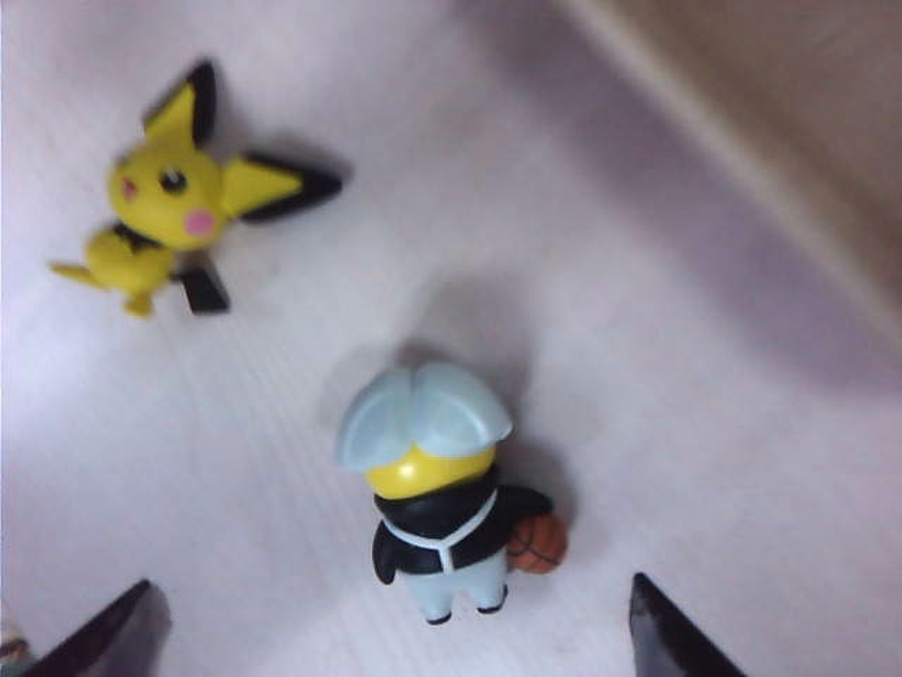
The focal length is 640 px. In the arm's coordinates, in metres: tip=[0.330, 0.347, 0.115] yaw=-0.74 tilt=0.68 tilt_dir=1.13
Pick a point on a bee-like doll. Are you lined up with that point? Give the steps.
Bee-like doll: pixel (437, 487)
Going straight down, the gripper lands at: (473, 524)
Gap right in the image ≈ -0.007 m
Gap up in the image ≈ 0.008 m
Image right, in the arm's axes = (cos(yaw), sin(yaw)) = (cos(-0.74), sin(-0.74)) = (0.738, -0.674)
Image up, in the arm's axes = (-sin(yaw), cos(yaw)) = (0.674, 0.738)
Move = gap right × image right + gap up × image up = -0.007 × (0.738, -0.674) + 0.008 × (0.674, 0.738) = (0.000, 0.011) m
New position = tip + move = (0.330, 0.347) + (0.000, 0.011) = (0.330, 0.358) m
Distance to move = √(0.000² + 0.011²) = 0.011 m
Lined up (within 0.02 m)? 0.011 < 0.02, so yes
